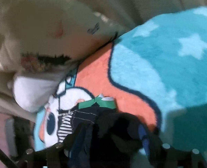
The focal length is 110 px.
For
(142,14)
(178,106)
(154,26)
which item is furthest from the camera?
(142,14)

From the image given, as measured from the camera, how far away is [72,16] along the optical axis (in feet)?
0.56

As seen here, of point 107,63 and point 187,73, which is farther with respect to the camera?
point 107,63

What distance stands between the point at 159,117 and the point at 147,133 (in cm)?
5.3

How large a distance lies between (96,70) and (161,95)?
0.16 meters

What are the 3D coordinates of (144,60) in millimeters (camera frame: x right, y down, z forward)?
(69, -41, 170)

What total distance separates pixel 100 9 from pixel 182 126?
0.26 meters

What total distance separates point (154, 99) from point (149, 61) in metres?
0.07

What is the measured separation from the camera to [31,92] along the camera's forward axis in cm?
35.7

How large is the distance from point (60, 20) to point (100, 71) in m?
0.14

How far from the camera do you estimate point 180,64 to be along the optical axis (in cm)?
12.5

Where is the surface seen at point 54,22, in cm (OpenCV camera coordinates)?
(-9.3, -11.9, 16.4)

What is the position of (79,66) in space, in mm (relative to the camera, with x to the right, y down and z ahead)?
(-76, -57, 327)

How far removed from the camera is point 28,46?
184 millimetres

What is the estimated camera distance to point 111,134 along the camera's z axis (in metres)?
0.13

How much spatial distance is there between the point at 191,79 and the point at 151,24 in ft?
0.48

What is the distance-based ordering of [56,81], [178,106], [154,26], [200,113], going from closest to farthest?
1. [200,113]
2. [178,106]
3. [154,26]
4. [56,81]

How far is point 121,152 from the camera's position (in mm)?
119

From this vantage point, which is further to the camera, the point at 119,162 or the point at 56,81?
the point at 56,81

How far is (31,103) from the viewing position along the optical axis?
15.42 inches

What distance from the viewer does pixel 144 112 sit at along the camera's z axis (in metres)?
0.14

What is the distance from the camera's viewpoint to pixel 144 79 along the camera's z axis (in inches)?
6.27

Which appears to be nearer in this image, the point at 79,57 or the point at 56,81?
the point at 79,57
